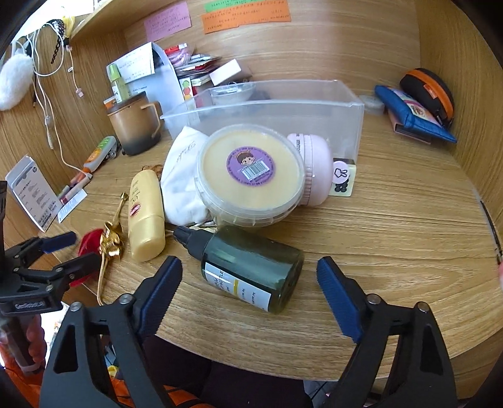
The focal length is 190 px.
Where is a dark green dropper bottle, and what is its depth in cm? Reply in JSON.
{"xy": [251, 269], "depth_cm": 9.3}
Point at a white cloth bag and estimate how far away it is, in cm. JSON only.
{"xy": [182, 182], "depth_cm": 17.6}
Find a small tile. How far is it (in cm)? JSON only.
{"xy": [342, 179], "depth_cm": 16.2}
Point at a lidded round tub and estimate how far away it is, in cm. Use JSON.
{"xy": [250, 173], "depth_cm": 11.5}
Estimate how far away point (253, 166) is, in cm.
11.7
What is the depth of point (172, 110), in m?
0.251
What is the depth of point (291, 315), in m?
0.110
